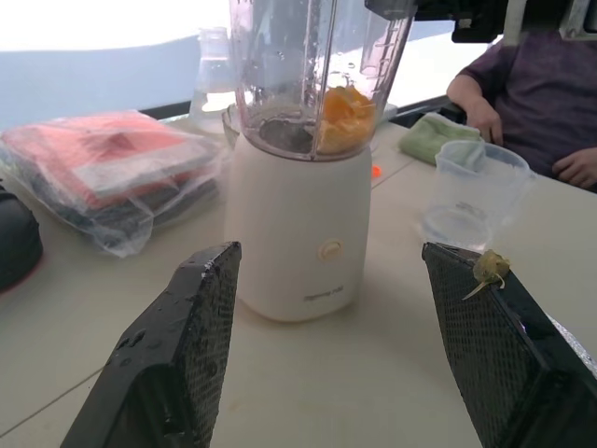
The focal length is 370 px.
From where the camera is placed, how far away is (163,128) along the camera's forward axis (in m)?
0.498

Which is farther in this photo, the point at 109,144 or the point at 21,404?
the point at 109,144

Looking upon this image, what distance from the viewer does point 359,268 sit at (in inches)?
13.07

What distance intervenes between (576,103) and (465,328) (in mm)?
1097

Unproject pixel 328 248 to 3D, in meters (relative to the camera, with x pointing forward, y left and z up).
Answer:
(0.289, -0.024, -0.018)

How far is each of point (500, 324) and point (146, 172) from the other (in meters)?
0.390

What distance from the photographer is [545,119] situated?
939 mm

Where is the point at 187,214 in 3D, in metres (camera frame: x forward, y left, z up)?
(0.412, 0.122, 0.013)

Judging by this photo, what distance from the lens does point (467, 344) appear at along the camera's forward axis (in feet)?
0.257

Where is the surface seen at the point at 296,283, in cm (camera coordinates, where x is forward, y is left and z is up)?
(29.8, 0.1, -4.7)

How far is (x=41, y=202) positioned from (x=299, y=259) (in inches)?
12.16

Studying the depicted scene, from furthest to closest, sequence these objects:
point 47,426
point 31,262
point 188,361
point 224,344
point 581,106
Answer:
1. point 581,106
2. point 31,262
3. point 47,426
4. point 224,344
5. point 188,361

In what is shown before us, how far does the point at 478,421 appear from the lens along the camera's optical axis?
0.245ft

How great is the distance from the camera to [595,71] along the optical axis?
0.862 m

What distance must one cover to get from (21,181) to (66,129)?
82 millimetres

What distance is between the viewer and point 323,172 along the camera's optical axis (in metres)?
0.263

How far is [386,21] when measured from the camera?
0.679 ft

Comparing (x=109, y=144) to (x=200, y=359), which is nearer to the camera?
(x=200, y=359)

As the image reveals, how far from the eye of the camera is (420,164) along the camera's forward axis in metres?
0.624

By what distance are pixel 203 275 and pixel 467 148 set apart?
436 mm

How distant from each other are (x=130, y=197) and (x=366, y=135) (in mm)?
240

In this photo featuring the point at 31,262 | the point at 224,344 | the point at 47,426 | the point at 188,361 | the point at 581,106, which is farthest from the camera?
the point at 581,106

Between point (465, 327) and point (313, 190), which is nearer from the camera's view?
point (465, 327)
